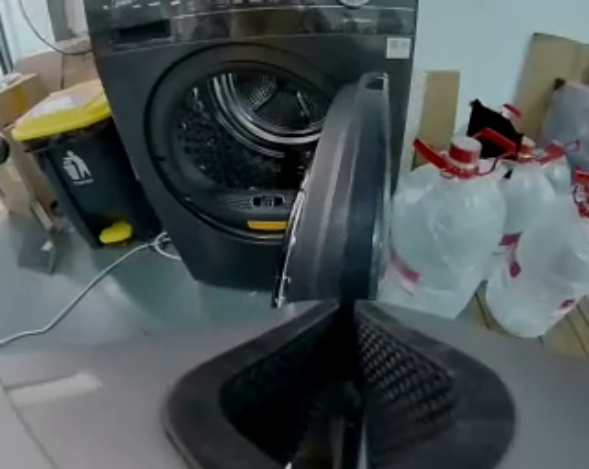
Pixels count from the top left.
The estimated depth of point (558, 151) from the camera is 29 inches.
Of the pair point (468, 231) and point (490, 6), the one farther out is point (490, 6).
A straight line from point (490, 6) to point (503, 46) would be 8 inches long.
